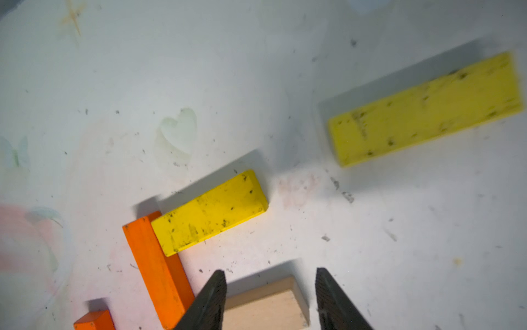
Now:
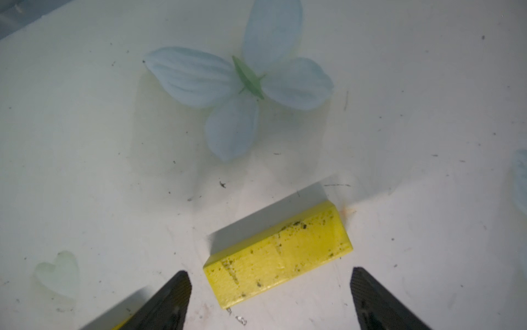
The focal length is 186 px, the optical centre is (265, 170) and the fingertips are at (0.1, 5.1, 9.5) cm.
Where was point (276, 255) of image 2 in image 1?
[418, 110]
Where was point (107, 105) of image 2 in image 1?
out of view
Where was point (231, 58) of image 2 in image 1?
out of view
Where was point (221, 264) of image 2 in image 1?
[350, 116]
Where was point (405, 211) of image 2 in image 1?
out of view
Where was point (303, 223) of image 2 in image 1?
[461, 73]
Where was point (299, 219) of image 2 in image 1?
[456, 68]
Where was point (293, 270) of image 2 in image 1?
[437, 129]
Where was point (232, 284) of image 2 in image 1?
[359, 140]
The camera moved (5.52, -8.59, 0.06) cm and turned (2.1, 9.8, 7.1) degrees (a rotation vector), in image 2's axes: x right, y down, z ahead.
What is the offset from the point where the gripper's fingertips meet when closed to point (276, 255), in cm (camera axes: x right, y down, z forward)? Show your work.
Same point in image 1: (418, 110)
Lens distortion: small
Corrected for the turn = (418, 110) rotated by (-2.1, -9.8, -7.1) degrees = (363, 109)
Shift in y = 109 - 255 = -146 px
Pixels from centre = 109 - 170 = -61 px
Depth = (focal length × move down - pixels from centre × move ahead) / shift = (186 × (-8.59) - (-61) × 0.06) / (-146) = (-1597.74 - (-3.66)) / (-146) = -1594.08 / (-146) = 10.9 cm
Right of the camera ≈ 0.6 cm
Down from the camera ≈ 4.7 cm
Offset = (right, down, depth) - fingertips = (0.6, 4.7, 10.9) - (0.1, 5.1, 9.5) = (0.5, -0.4, 1.4) cm
Between the fingers? no
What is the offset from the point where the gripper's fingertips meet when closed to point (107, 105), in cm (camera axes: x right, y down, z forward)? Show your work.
Same point in image 1: out of view, so can't triangulate
Depth by eye ≈ 12.8 cm
Right of the camera ≈ -11.0 cm
Down from the camera ≈ -4.2 cm
Offset = (right, down, depth) - fingertips = (-11.0, -4.2, 12.8) - (0.1, 5.1, 9.5) = (-11.1, -9.3, 3.3) cm
Between the fingers? no
